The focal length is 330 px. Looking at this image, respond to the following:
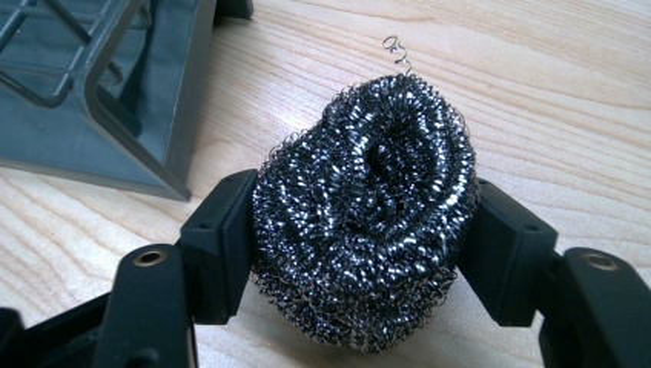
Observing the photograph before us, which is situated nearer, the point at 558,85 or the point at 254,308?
the point at 254,308

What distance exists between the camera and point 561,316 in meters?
0.062

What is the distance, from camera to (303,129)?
0.132 m

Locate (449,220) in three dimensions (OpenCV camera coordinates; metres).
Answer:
(0.026, 0.008, 0.070)

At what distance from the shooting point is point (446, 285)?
76 mm

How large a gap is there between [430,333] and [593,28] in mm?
148

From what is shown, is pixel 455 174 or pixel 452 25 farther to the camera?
pixel 452 25

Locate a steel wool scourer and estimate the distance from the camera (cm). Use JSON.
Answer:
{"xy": [363, 207], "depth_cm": 7.4}

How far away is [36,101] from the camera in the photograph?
3.23 inches

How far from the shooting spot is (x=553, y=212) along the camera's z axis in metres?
0.117

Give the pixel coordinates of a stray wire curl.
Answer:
(395, 46)

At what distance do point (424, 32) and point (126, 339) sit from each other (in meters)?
0.152

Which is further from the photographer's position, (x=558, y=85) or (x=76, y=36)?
(x=558, y=85)

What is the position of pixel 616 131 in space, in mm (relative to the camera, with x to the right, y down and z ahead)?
(112, -20, 127)

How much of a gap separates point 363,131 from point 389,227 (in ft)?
0.074

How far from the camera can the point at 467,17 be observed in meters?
0.150

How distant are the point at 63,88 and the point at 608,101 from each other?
0.187m

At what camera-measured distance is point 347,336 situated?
77mm

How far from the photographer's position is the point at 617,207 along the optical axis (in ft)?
0.383
